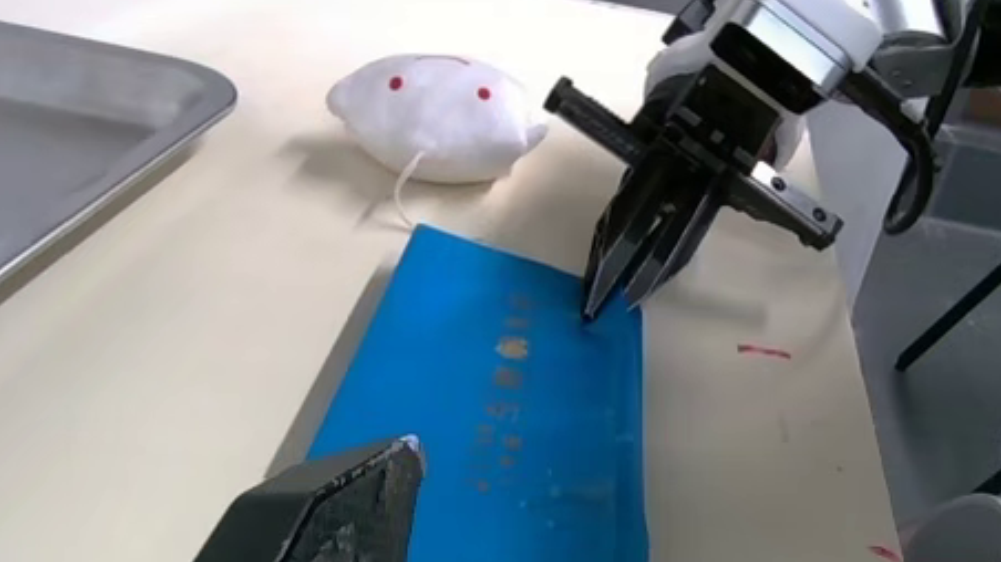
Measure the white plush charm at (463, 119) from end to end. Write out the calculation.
Actual size ≈ 8.2 cm
Endpoints: (344, 119), (541, 119)
Apparent size = 541 − 344 = 197 px
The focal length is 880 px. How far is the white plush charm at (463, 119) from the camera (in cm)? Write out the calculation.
Distance from the camera = focal length × actual size / apparent size = 880 × 8.2 / 197 = 36.6 cm
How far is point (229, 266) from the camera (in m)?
0.296
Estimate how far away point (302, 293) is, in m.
0.289
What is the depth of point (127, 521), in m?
0.203
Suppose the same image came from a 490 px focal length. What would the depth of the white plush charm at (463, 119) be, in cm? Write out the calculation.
Distance from the camera = focal length × actual size / apparent size = 490 × 8.2 / 197 = 20.4 cm
